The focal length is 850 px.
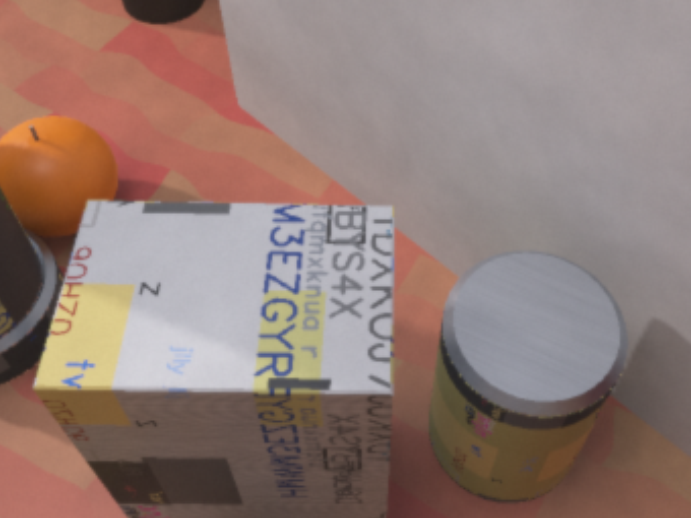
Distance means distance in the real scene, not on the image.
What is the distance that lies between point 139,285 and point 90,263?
0.018m

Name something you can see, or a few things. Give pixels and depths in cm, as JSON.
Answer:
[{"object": "can", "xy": [523, 372], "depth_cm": 32.3}, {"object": "box", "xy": [232, 374], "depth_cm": 24.8}]

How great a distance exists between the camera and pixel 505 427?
333mm

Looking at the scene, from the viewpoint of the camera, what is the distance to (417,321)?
46.1 cm

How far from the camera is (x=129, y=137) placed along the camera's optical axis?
1.766 feet

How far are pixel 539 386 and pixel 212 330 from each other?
0.132m

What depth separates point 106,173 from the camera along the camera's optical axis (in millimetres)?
471

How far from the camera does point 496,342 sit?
330 millimetres

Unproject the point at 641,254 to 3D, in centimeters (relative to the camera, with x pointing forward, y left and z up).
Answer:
(34.5, -12.3, 0.1)

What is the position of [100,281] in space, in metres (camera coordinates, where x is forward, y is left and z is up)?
(0.266, 0.075, -0.007)

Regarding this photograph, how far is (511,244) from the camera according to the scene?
0.414 m

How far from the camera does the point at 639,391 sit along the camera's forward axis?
1.352 feet

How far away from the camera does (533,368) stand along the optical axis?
32.4 cm
